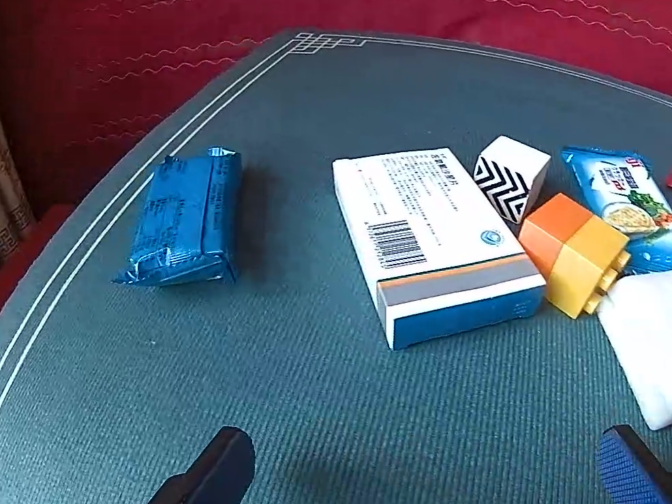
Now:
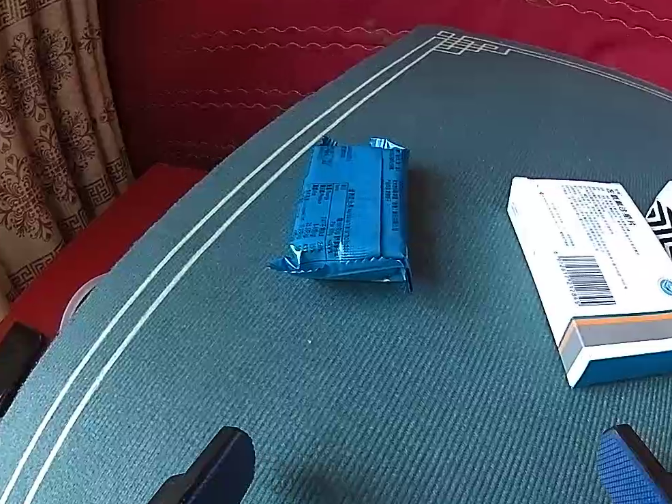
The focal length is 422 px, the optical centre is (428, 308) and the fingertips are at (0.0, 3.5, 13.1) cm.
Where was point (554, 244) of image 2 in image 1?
[366, 215]
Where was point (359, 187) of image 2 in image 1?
[189, 196]
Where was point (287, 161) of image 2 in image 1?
[143, 182]
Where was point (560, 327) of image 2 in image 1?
[375, 294]
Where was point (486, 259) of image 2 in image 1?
[311, 242]
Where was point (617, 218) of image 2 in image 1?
[437, 181]
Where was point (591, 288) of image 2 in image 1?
[400, 250]
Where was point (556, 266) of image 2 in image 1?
[367, 236]
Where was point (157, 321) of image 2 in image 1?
[38, 348]
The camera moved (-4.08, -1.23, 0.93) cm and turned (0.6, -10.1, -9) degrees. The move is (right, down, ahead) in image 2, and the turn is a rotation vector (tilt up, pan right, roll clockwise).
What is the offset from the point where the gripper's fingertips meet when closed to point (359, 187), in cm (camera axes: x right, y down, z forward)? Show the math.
Same point in image 1: (189, 196)
Lens distortion: too large to triangulate
Depth ≈ 17.6 cm
Right of the camera ≈ -3.0 cm
Down from the camera ≈ -5.3 cm
Offset = (right, down, depth) − fingertips = (-3.0, -5.3, 17.6) − (0.0, 3.5, 13.1) = (-3.0, -8.8, 4.5) cm
Between the fingers? no
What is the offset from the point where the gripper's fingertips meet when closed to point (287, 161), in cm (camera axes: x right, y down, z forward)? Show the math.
Same point in image 1: (143, 182)
Lens distortion: too large to triangulate
Depth ≈ 22.6 cm
Right of the camera ≈ -8.2 cm
Down from the camera ≈ -8.6 cm
Offset = (right, down, depth) − fingertips = (-8.2, -8.6, 22.6) − (0.0, 3.5, 13.1) = (-8.2, -12.1, 9.5) cm
Between the fingers? no
